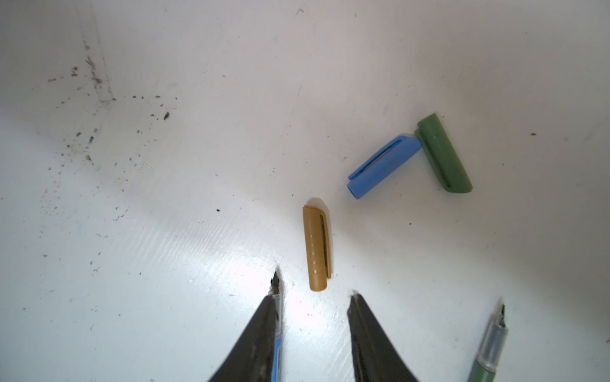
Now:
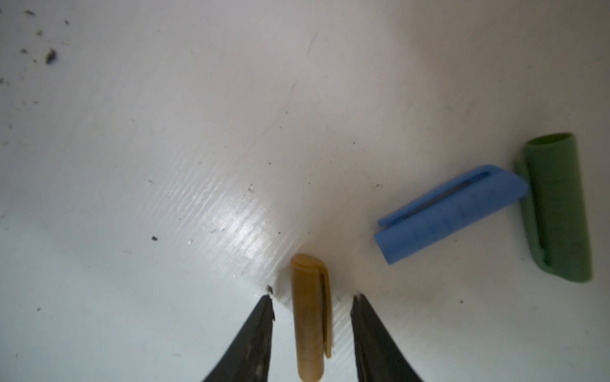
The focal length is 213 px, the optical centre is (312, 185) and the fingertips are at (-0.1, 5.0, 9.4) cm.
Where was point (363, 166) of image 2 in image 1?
[335, 148]
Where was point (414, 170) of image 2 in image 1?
[362, 146]
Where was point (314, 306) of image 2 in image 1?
[318, 240]
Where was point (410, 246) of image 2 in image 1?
[367, 186]
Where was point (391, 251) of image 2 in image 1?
[357, 191]
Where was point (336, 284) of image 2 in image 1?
[330, 224]
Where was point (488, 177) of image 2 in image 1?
[401, 142]
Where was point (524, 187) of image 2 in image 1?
[418, 143]
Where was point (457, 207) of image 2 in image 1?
[387, 160]
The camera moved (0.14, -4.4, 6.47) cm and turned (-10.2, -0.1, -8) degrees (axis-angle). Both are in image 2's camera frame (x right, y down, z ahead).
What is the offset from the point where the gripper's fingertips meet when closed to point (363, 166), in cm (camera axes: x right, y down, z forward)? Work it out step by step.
In image 1: (335, 148)
Lens distortion: small
Corrected for the turn = (335, 148) rotated by (10.2, 0.1, 8) degrees = (344, 111)
Shift in y = 111 - 166 = -55 px
Pixels from centre = 111 - 185 = -74 px
Depth = (focal length × move down - pixels from centre × move ahead) / shift = (213 × (-4.4) - (-74) × 6.47) / (-55) = (-937.2 - (-478.78)) / (-55) = -458.42 / (-55) = 8.3 cm
Right of the camera = (x - centre x) × depth / focal length = (363 - 312) × 8.3 / 213 = 2.0 cm
Down from the camera = (y - centre y) × depth / focal length = (166 - 185) × 8.3 / 213 = -0.7 cm
From the fingertips = (right, down, depth) - fingertips = (2.0, -0.7, 8.3) - (-0.1, 5.0, 9.4) = (2.1, -5.7, -1.1) cm
Would the fingertips close on that exact spot? no
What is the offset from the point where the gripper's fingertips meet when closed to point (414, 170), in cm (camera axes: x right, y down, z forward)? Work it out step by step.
In image 1: (362, 146)
Lens distortion: small
Corrected for the turn = (362, 146) rotated by (10.2, 0.1, 8) degrees = (373, 113)
Shift in y = 113 - 170 = -57 px
Pixels from centre = 113 - 185 = -72 px
Depth = (focal length × move down - pixels from centre × move ahead) / shift = (213 × (-4.4) - (-72) × 6.47) / (-57) = (-937.2 - (-465.84)) / (-57) = -471.36 / (-57) = 8.3 cm
Right of the camera = (x - centre x) × depth / focal length = (414 - 312) × 8.3 / 213 = 4.0 cm
Down from the camera = (y - centre y) × depth / focal length = (170 - 185) × 8.3 / 213 = -0.6 cm
From the fingertips = (right, down, depth) - fingertips = (4.0, -0.6, 8.3) - (-0.1, 5.0, 9.4) = (4.1, -5.6, -1.1) cm
Would the fingertips close on that exact spot? no
